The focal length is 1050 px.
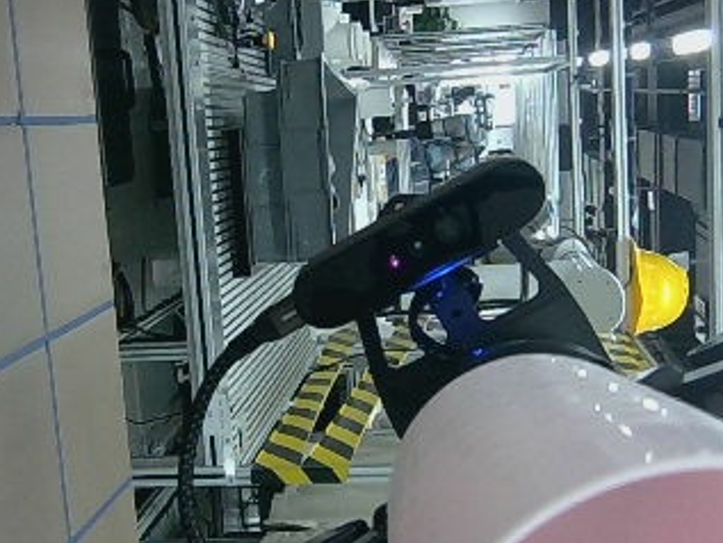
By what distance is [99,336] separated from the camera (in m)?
1.32

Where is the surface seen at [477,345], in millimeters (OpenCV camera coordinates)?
(36, 23, 331)

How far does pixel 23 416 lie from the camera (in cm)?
109.3

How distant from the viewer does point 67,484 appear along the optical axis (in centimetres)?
120.2

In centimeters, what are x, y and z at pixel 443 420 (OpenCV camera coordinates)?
(1.5, 2.7, 19.2)

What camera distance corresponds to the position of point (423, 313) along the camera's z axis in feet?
1.16

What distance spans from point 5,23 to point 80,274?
0.32 meters

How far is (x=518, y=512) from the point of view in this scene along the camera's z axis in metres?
0.14

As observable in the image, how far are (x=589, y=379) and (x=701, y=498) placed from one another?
0.102 ft

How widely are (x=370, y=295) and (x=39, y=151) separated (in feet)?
3.02

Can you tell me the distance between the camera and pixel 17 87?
1.11m

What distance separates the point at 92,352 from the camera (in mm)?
1303

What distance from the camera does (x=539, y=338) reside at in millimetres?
325

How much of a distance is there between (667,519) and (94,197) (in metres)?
1.21

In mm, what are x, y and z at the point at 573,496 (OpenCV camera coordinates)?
(27, 29, 137)

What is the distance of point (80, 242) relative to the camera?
50.06 inches
